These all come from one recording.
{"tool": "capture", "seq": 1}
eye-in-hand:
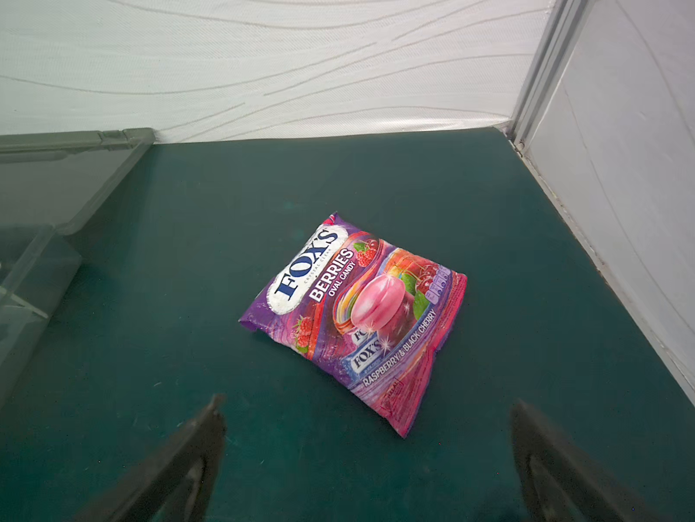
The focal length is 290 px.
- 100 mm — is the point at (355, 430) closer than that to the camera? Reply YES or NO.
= NO
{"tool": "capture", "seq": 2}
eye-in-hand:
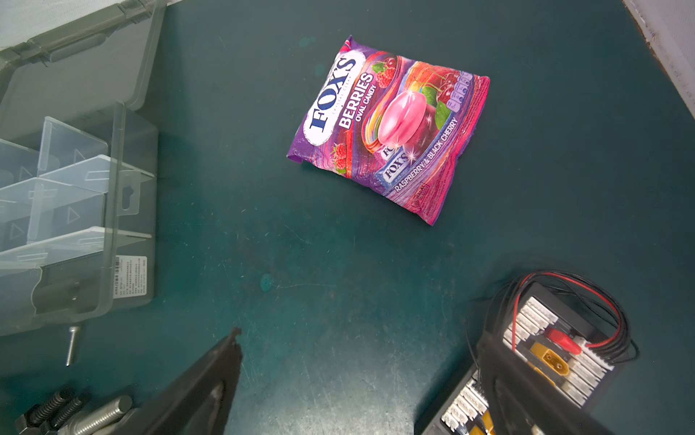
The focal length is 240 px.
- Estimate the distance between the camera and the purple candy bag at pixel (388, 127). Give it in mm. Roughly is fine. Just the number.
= 209
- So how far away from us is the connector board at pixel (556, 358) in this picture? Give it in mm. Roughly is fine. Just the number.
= 161
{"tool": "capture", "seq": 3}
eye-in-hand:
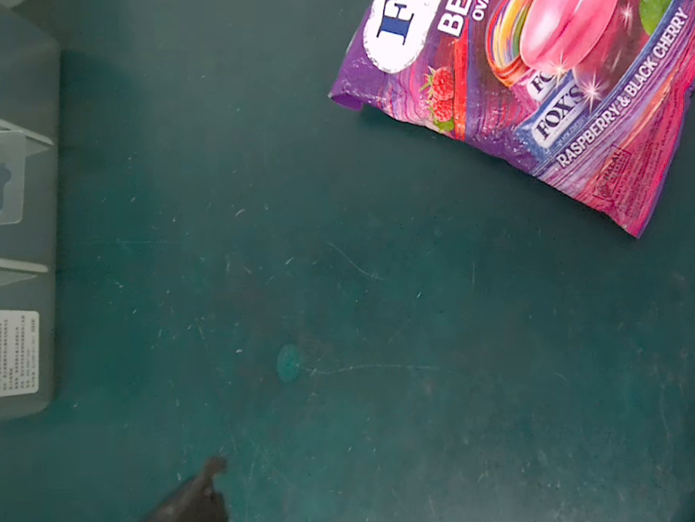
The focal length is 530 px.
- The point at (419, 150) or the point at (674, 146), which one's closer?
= point at (674, 146)
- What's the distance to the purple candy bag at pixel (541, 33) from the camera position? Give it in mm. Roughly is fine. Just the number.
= 194
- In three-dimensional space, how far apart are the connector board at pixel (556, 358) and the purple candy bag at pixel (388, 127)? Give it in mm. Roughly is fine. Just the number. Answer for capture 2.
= 196
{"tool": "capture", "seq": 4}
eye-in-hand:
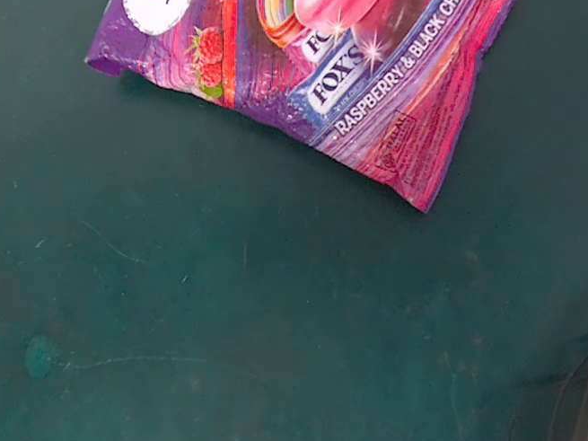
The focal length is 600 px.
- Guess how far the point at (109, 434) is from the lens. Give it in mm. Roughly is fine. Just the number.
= 231
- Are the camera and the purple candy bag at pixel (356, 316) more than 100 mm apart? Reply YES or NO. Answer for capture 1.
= YES
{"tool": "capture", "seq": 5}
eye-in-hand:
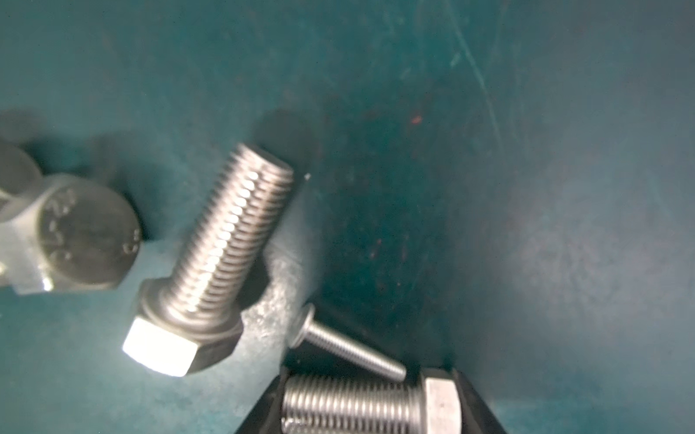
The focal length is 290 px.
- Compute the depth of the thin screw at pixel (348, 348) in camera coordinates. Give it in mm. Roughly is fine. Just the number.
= 90
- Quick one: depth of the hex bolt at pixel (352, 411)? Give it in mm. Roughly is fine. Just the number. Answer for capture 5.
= 84
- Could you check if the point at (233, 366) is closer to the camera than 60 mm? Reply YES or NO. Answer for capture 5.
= NO
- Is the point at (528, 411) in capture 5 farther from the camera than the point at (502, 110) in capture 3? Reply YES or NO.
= NO
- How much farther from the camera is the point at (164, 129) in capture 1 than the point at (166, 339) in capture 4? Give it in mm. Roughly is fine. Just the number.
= 186
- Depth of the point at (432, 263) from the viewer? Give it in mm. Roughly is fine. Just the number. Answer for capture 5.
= 86
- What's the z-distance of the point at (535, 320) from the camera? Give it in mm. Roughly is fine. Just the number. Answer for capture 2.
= 172
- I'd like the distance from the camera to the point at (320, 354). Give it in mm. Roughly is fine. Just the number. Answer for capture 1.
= 220
